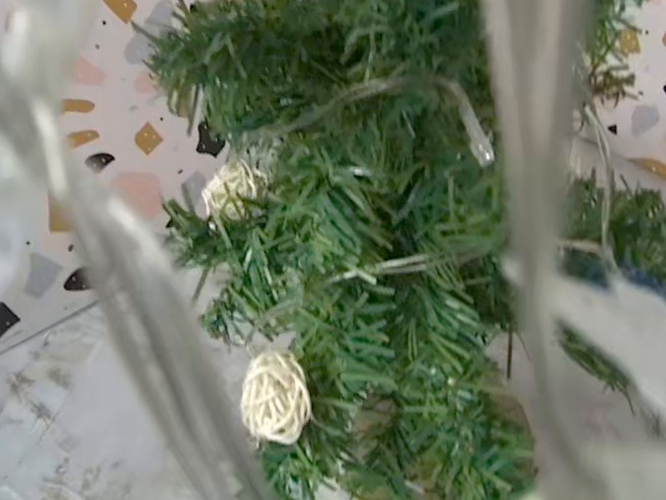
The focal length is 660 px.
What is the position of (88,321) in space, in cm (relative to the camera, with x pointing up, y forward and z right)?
(-5.4, 60.2, -21.0)

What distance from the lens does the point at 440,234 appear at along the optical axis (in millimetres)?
215

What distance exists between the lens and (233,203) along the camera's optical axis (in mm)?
277

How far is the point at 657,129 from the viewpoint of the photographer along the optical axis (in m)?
0.62

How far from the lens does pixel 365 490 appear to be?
30.7 cm

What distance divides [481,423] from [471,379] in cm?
1.6

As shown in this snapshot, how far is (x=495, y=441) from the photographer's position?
10.25 inches

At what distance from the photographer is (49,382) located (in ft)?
1.83

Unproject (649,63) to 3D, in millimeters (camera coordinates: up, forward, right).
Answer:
(165, 592, 300)

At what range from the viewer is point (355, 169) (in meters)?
0.23

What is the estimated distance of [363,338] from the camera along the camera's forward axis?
0.24 m

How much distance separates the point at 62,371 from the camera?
564mm

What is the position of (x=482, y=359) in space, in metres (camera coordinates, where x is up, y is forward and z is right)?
(-0.037, 0.253, 0.058)
